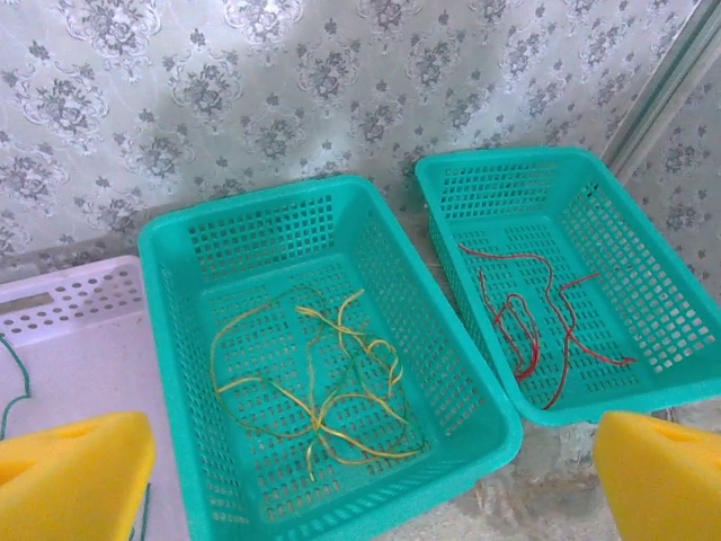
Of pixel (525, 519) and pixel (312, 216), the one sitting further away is pixel (312, 216).
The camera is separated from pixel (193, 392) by 38.4 cm.
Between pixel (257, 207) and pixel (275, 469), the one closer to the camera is pixel (275, 469).
